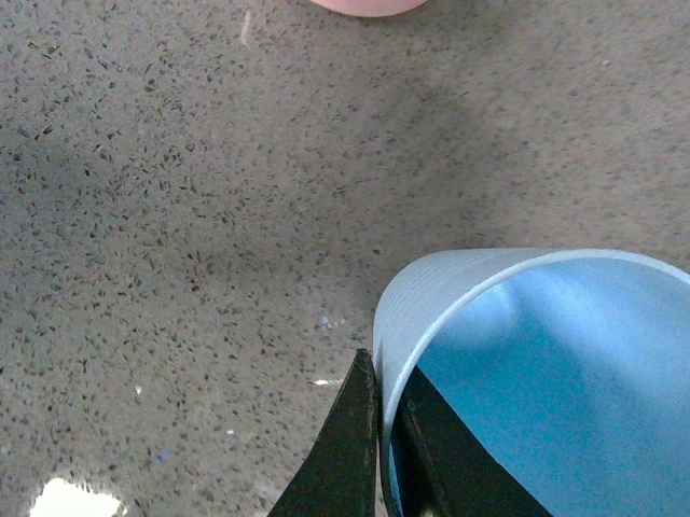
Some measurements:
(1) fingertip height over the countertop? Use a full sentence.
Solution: The fingertips are 7.1 cm off the countertop.
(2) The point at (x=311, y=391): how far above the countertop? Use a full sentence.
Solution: Measured up from the countertop, the point at (x=311, y=391) is at 0.0 cm.
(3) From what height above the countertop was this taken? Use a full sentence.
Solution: The camera is 16.8 cm above the countertop.
